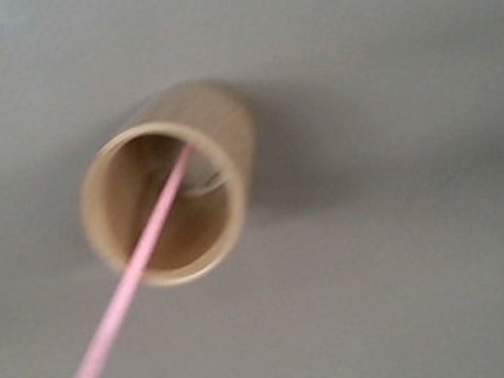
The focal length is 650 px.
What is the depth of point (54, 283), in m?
0.48
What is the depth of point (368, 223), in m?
0.43
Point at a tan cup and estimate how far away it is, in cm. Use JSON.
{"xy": [202, 114], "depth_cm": 32.7}
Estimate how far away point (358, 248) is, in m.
0.44
